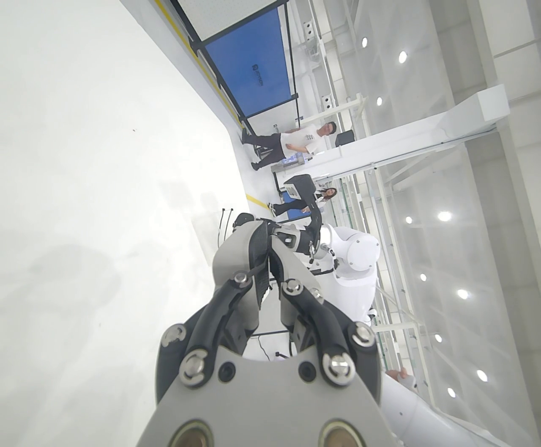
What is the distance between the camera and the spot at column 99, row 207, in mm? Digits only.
198
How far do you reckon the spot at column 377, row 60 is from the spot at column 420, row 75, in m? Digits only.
1.158
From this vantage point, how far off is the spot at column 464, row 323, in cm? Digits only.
284.2
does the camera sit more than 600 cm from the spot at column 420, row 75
no
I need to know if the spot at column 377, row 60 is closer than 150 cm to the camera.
no
